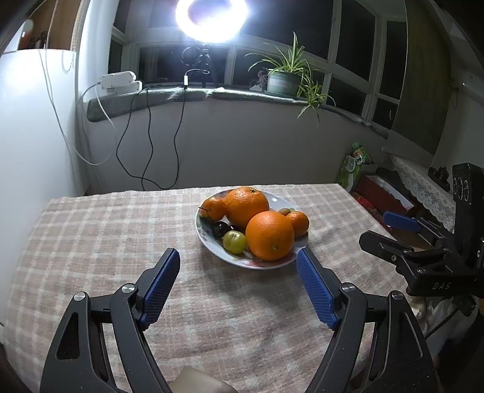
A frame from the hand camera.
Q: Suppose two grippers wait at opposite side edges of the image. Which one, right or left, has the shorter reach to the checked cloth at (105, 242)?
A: left
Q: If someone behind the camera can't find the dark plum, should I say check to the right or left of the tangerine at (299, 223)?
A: left
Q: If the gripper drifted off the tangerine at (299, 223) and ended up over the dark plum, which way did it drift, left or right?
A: left
